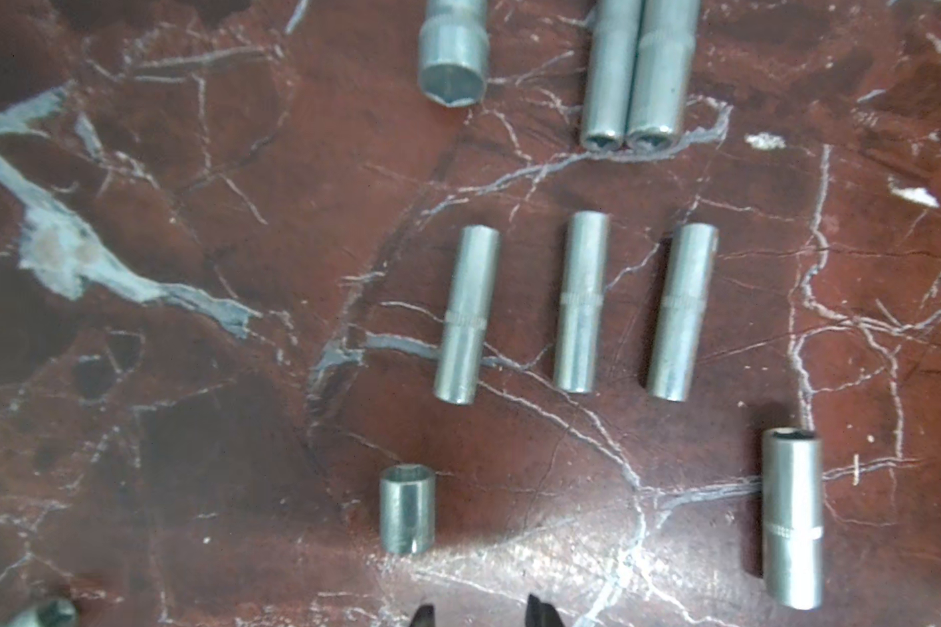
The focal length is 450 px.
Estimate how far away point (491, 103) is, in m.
0.126
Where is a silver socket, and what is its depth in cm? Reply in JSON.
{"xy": [694, 245], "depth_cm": 12.2}
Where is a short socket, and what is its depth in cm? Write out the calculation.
Pixel: (792, 447)
Opposite edges: (792, 607), (793, 428)
Apparent size = sqrt((793 - 792)^2 + (607 - 428)^2) = 179 px
Physical size ≈ 5.3 cm
Distance from the camera = focal length * physical size / apparent size = 450 * 5.3 / 179 = 13.3 cm
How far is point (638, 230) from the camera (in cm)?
13.1
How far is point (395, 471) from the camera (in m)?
0.129
